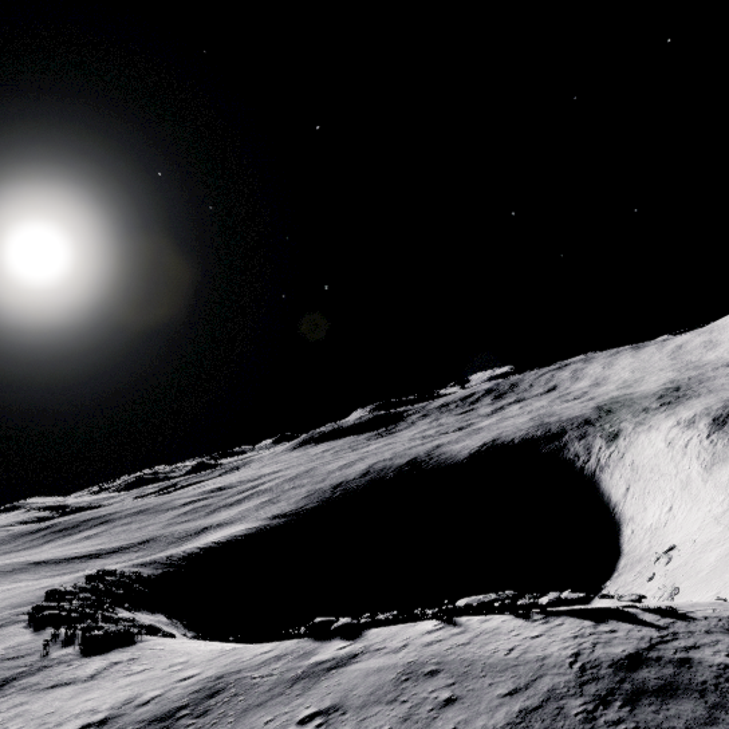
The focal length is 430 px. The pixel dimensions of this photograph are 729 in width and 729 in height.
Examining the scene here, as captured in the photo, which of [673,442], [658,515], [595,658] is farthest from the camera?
[673,442]

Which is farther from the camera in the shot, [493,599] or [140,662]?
[140,662]

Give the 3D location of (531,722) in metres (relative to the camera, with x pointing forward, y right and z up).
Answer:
(11.18, 4.35, -9.16)

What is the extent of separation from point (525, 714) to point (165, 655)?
18.4 metres

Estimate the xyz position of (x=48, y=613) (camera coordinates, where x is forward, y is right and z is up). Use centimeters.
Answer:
(3524, -2394, -1894)

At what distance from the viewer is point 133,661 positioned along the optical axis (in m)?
22.7

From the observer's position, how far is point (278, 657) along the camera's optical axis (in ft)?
61.6

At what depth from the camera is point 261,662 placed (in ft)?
61.0

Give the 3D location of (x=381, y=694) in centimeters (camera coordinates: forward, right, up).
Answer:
(1376, 61, -1021)

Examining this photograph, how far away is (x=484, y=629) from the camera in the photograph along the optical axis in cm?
1667

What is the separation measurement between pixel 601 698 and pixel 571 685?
868 millimetres

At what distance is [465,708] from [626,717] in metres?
4.08

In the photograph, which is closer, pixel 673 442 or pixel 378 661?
pixel 378 661

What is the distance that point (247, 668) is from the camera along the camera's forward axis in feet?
60.3

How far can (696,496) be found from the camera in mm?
55706

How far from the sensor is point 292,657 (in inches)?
723

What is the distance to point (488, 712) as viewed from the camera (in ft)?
39.1

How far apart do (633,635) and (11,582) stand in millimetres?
96544

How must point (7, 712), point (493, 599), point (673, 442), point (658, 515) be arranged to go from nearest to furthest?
1. point (493, 599)
2. point (7, 712)
3. point (658, 515)
4. point (673, 442)

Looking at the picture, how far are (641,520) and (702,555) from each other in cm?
1527

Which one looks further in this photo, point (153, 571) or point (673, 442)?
point (673, 442)

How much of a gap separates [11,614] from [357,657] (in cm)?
3977

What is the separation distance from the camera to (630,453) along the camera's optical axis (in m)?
72.8
